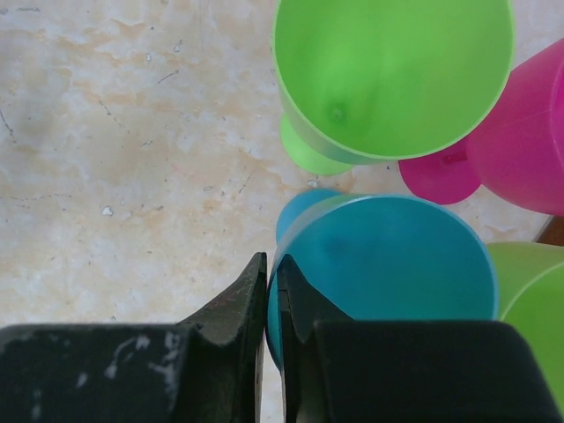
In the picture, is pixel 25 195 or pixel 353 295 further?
pixel 25 195

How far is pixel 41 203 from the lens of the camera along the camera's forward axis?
280 millimetres

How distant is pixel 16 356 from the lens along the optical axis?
3.2 centimetres

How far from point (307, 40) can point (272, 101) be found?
0.419 feet

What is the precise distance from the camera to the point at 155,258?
284 mm

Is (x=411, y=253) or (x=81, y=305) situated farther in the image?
(x=81, y=305)

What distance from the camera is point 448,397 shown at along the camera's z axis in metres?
0.03

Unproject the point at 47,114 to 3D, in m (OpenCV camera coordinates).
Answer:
(-0.190, -0.081, 0.276)

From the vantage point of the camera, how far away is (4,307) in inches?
11.19

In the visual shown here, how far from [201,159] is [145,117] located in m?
0.06

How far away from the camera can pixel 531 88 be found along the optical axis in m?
0.13

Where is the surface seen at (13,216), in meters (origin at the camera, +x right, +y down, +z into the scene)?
(-0.220, 0.002, 0.280)

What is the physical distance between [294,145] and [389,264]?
0.478 feet

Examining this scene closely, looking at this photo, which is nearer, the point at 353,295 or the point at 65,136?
the point at 353,295

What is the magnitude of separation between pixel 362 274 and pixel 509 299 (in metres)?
0.07

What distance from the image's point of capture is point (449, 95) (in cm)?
14.3

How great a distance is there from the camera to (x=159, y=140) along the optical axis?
0.915 feet

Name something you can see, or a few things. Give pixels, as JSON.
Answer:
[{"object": "green glass", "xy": [388, 79]}, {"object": "blue wine glass", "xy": [397, 265]}, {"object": "pink glass", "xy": [520, 132]}]
